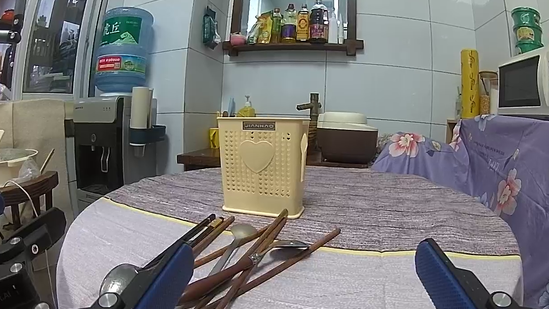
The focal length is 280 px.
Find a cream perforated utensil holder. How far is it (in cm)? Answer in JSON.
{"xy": [262, 151], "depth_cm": 41.3}
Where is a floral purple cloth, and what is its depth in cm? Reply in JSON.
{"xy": [511, 159], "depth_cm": 71.9}
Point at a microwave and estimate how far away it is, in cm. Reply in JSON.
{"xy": [526, 78], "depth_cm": 74.6}
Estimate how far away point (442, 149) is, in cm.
97.0
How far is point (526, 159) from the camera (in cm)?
62.9
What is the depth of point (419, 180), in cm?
66.7
